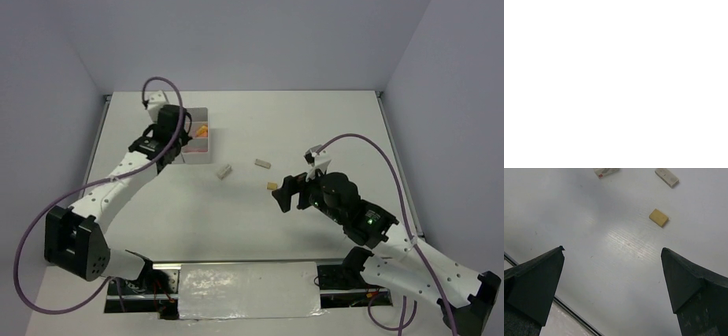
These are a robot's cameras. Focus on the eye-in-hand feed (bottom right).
the pale block near (x=606, y=169) side relative to gripper (left/right) = left
end effector approach offset of the pale block near (x=606, y=169) (inches) = 10.7
